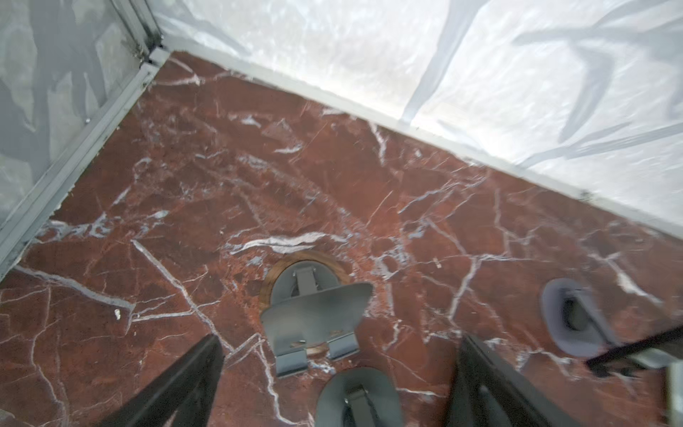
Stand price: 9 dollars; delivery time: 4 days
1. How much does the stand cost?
The stand costs 9 dollars.
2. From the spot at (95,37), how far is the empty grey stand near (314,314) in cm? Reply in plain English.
roughly 41.4 cm
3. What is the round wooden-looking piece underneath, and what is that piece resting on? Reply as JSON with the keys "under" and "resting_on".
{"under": "grey stand", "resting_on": "table"}
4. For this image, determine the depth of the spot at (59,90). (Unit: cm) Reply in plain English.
I'd estimate 27.7 cm.
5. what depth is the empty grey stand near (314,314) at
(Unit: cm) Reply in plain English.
Roughly 14.6 cm.
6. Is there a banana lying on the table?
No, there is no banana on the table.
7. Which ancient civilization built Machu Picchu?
The Inca
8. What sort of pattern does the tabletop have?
It has a marble-like pattern of pale, branching veins.
